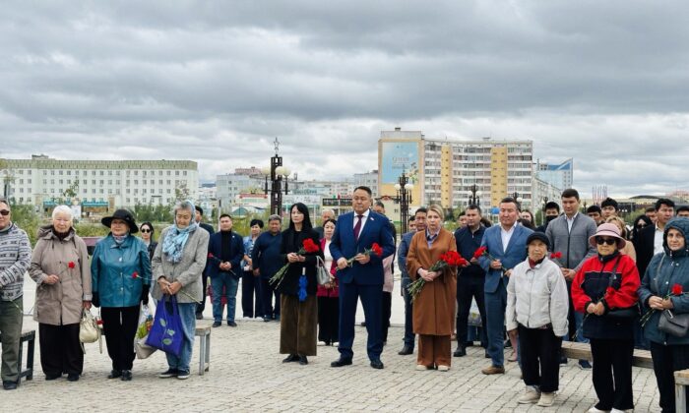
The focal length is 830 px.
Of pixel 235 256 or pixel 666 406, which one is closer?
pixel 666 406

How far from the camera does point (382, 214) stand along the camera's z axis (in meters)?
10.9

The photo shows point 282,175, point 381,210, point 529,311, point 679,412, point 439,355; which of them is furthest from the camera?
point 282,175

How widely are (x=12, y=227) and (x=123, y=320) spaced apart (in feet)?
4.92

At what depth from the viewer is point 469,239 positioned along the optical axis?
10.7 m

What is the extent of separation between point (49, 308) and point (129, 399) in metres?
1.63

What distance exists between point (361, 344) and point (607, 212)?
388 cm

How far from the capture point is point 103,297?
886cm

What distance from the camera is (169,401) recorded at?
300 inches

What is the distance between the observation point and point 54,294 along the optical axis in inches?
342

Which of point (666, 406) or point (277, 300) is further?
point (277, 300)

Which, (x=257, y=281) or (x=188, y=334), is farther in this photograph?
(x=257, y=281)

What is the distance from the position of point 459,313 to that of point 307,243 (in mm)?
2360

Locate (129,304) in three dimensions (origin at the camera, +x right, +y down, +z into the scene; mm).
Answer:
(-2288, 1042, 8859)

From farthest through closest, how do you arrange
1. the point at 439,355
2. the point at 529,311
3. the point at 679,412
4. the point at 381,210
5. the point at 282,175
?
the point at 282,175 > the point at 381,210 > the point at 439,355 > the point at 529,311 > the point at 679,412

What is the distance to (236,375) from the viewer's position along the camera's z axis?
9180mm

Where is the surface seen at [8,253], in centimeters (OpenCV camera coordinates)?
(-333, 46, 825)

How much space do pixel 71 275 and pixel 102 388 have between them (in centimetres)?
128

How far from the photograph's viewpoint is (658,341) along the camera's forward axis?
22.1ft

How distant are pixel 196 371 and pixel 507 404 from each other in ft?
11.9

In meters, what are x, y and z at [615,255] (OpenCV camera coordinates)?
(2.31, 0.41, 7.09)

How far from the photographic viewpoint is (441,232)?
32.1 ft

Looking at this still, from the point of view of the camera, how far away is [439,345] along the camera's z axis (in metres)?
9.60
